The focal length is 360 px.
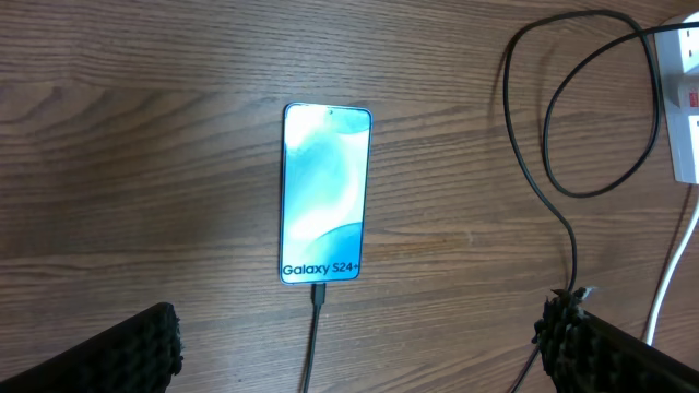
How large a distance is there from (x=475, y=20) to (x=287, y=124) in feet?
0.669

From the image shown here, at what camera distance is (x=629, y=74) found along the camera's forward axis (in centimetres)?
40.4

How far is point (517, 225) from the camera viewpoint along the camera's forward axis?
0.398 meters

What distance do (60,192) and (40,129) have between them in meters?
0.046

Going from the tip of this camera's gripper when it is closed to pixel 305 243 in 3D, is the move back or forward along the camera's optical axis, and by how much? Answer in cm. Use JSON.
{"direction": "forward", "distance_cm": 22.0}

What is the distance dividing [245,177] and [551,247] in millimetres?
359

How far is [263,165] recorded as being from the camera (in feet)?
0.977

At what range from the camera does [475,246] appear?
0.385 m

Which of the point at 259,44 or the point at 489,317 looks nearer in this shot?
the point at 259,44

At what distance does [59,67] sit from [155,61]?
0.198 ft

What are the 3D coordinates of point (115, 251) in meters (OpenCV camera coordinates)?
(-0.184, 0.043, 0.275)

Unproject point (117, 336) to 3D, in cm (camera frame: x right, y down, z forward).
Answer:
(-4.9, 3.0, 7.4)

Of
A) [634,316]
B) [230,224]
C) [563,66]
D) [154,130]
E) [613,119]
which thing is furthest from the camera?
[634,316]

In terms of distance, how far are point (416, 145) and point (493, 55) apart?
0.386 ft

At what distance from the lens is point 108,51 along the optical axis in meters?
0.249

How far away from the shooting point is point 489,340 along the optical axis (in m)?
0.422

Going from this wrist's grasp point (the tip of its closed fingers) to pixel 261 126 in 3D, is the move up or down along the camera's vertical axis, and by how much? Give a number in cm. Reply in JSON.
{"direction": "up", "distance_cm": 9.2}

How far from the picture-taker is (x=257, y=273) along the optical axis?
1.034 feet

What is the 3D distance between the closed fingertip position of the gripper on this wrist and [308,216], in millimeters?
219

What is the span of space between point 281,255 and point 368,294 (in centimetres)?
10.1

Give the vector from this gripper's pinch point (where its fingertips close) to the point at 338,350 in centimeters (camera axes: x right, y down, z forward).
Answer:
(-1.2, 12.2, 26.4)

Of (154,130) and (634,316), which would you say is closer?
(154,130)

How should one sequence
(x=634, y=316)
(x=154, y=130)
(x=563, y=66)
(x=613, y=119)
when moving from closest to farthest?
1. (x=154, y=130)
2. (x=563, y=66)
3. (x=613, y=119)
4. (x=634, y=316)

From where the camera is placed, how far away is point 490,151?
36.6 cm

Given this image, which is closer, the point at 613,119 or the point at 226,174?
the point at 226,174

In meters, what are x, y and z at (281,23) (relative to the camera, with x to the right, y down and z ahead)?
(-0.055, -0.137, 0.280)

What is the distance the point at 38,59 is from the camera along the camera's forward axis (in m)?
0.237
